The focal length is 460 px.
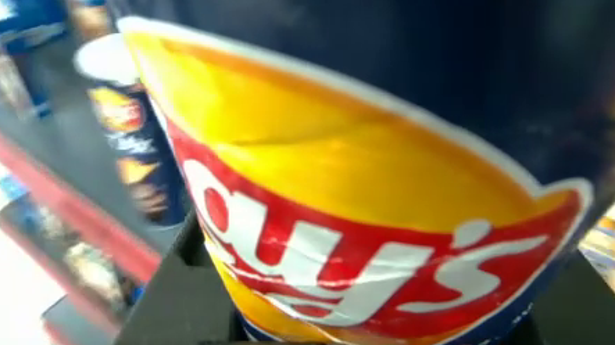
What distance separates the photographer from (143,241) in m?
0.419

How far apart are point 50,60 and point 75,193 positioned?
0.307m

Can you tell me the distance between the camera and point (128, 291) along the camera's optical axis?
0.843 metres

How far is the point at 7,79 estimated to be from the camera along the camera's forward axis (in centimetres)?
61.1

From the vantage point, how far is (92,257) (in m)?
0.852

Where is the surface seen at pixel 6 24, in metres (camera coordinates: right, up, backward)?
(-0.414, 0.205, -0.632)

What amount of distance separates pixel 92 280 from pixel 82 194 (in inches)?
18.88

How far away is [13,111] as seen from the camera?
59.4 cm

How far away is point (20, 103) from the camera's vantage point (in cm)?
60.2

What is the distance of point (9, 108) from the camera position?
60.0 cm

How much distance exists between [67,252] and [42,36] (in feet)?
1.420

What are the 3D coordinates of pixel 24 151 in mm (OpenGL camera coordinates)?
(-317, 24, -525)

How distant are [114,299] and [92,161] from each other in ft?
1.450

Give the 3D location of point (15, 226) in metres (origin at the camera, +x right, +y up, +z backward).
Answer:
(-0.578, -0.106, -0.940)

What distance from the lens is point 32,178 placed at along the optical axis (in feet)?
1.705

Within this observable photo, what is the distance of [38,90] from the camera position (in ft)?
2.028
